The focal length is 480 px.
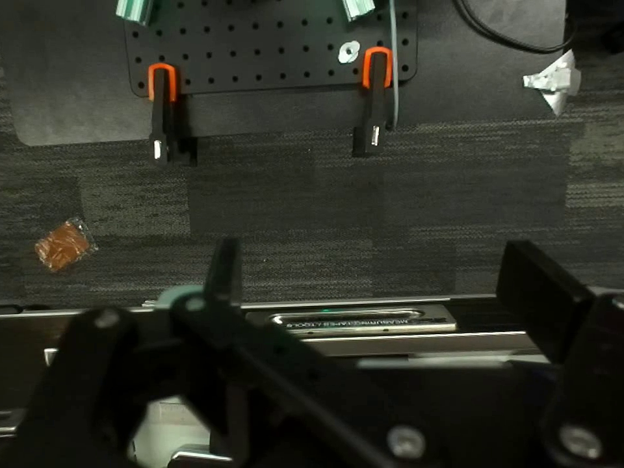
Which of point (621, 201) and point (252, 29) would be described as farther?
point (621, 201)

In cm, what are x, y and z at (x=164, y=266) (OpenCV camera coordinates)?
(-47.4, 10.6, 150.9)

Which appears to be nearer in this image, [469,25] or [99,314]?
[99,314]

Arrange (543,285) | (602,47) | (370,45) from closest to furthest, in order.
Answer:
1. (543,285)
2. (370,45)
3. (602,47)

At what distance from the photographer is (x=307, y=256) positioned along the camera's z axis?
1.492m

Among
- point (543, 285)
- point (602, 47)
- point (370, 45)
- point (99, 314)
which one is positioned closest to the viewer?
point (99, 314)

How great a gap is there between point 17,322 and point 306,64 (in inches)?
47.58

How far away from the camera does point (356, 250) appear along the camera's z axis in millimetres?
1486

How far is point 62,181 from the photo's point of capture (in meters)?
1.464

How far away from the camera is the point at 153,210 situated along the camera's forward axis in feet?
4.840

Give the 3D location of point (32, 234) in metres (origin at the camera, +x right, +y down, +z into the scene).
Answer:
(-0.904, 0.003, 1.498)

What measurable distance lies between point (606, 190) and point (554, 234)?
0.615 ft

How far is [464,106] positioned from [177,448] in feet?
1.687

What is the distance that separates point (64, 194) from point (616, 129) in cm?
165.3

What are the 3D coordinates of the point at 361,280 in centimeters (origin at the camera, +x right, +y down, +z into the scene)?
(15.4, 14.6, 150.1)

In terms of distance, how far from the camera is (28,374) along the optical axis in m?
0.948

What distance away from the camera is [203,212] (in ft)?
4.834

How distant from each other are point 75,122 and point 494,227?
123.0 centimetres

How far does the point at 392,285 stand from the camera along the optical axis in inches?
59.12

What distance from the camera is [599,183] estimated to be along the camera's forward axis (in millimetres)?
1430

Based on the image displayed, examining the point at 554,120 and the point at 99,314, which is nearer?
the point at 99,314

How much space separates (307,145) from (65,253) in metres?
0.854

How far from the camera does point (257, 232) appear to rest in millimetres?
1482
